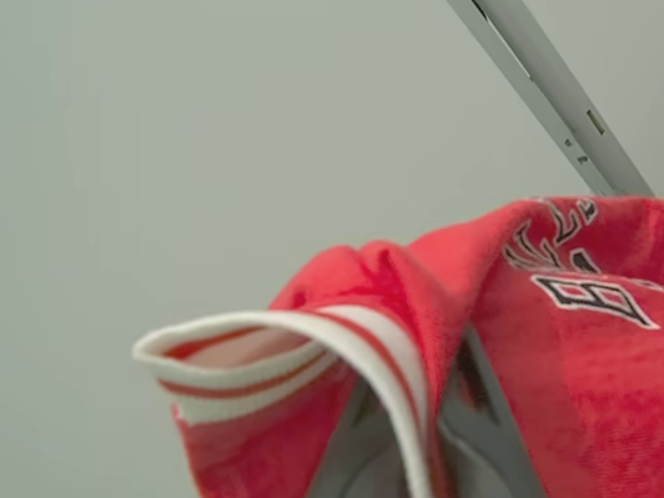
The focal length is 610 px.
Input: For this image, determine the depth of the spot at pixel 109,367. Use inches. Answer in a sentence.
Output: That's 17.0 in.
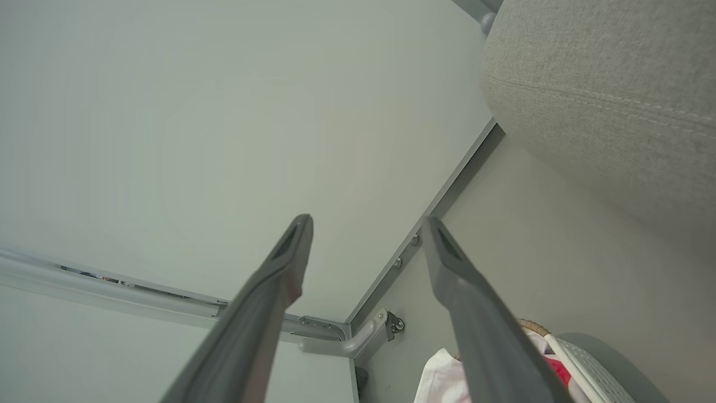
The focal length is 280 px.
Input: For this image, determine the depth of the spot at pixel 525,48. Use inches. Answer in a sentence.
Output: That's 10.2 in.
